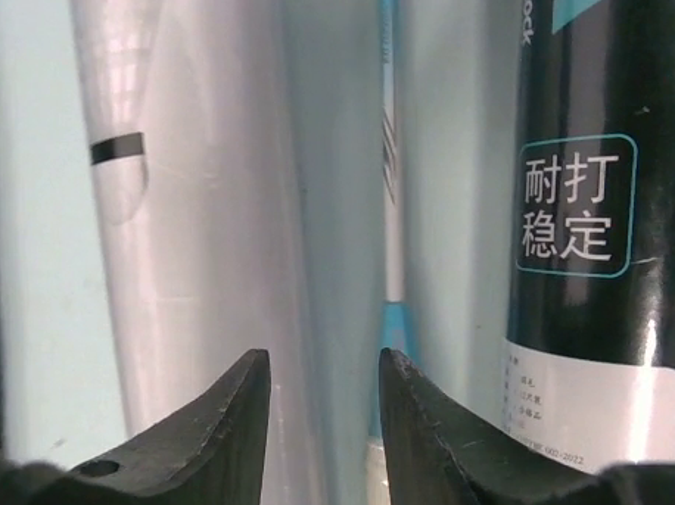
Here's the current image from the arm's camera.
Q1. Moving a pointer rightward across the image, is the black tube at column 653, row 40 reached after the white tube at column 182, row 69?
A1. Yes.

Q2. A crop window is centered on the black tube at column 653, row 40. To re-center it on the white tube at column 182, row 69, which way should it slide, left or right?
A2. Left.

